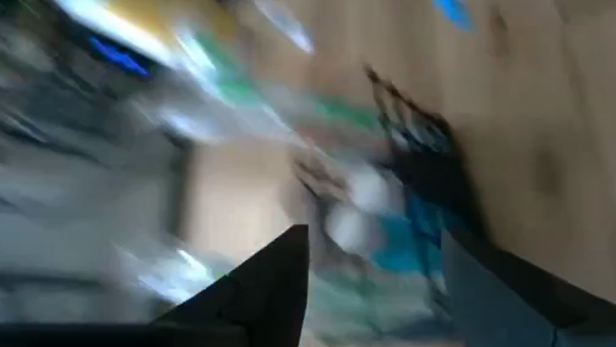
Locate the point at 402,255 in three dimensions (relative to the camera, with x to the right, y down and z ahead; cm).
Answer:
(5.3, 4.6, 21.8)

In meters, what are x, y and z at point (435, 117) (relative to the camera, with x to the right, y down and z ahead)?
(0.104, -0.046, 0.318)

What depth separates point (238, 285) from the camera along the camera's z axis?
71mm

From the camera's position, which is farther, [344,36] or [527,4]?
[344,36]

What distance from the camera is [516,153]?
0.26m

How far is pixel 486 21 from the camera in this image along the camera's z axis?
30.8 centimetres

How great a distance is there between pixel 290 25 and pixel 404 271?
39.3 cm

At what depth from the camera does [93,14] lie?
48.0 centimetres

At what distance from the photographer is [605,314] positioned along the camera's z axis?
0.187 ft

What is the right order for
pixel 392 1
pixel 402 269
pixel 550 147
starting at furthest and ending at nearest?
pixel 392 1, pixel 550 147, pixel 402 269

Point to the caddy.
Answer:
(421, 189)

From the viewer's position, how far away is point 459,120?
11.81 inches

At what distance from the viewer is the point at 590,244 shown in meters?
0.21

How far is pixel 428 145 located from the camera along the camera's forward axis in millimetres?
277

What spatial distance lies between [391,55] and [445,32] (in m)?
0.06

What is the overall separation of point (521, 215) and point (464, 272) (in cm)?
19.3

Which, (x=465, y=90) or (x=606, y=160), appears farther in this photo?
(x=465, y=90)

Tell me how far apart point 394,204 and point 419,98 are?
15.6 centimetres
